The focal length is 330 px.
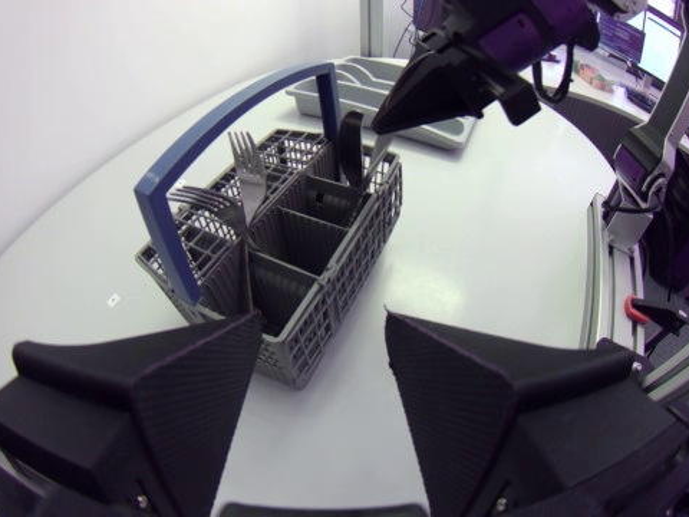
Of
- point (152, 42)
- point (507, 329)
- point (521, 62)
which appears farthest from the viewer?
point (152, 42)

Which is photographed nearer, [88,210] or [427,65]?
[427,65]

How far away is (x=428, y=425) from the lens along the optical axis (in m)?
0.077

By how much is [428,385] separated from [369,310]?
0.257 meters

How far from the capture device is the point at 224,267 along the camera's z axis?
22.8 centimetres

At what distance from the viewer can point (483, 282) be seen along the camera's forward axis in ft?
1.152

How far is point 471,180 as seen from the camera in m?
0.470

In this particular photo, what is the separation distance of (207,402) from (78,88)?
71.6cm

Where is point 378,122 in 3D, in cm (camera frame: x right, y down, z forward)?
(2.6, -10.0, 22.5)

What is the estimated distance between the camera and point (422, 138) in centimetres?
52.4

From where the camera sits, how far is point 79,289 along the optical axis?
342 mm

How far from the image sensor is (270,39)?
806 mm

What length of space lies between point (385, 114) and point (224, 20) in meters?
0.751

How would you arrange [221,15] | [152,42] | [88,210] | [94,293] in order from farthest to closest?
1. [221,15]
2. [152,42]
3. [88,210]
4. [94,293]

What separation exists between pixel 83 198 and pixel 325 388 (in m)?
0.568

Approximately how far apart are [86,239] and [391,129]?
48.9cm

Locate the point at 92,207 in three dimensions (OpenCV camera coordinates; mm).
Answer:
(-452, -84, 453)

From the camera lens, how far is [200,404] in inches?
2.48

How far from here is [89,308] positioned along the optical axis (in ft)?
1.065

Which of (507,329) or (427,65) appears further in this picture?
(507,329)

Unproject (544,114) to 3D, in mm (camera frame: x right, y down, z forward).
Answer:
(516, -351, 653)

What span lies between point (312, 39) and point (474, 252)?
0.989m

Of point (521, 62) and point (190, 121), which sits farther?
point (190, 121)
